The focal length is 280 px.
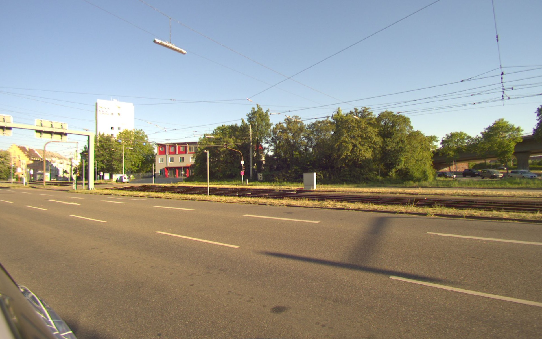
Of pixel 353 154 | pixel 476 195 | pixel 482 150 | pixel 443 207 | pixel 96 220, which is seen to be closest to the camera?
pixel 96 220

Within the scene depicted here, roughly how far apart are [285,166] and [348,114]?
46.5 ft

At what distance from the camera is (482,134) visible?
238ft

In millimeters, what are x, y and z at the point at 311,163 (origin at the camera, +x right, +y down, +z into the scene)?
(7154, -775, 45345)

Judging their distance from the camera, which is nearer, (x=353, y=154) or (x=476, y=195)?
(x=476, y=195)

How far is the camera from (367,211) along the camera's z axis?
11.1 m

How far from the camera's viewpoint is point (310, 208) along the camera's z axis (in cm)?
1245

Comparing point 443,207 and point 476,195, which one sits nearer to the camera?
point 443,207

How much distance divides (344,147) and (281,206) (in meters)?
29.1

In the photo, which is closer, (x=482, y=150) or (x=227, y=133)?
(x=227, y=133)

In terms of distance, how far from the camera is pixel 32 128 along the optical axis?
25564 mm

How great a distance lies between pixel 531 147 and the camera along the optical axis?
7945cm

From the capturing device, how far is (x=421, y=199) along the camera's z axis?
56.7 feet

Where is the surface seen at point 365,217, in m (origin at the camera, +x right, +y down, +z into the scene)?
(3.33, 1.61, 9.48)

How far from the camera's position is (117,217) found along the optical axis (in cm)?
1033

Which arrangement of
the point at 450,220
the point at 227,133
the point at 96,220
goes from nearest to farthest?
1. the point at 450,220
2. the point at 96,220
3. the point at 227,133

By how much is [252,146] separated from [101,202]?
41.2 meters

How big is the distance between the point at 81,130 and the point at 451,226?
35.9 m

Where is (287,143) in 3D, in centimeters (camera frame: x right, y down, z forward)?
(367, -440, 4981)

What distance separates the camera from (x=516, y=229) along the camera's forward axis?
7.03m

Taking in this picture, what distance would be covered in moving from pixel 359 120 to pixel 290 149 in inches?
486

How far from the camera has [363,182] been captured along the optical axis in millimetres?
40771

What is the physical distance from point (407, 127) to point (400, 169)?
21.3ft
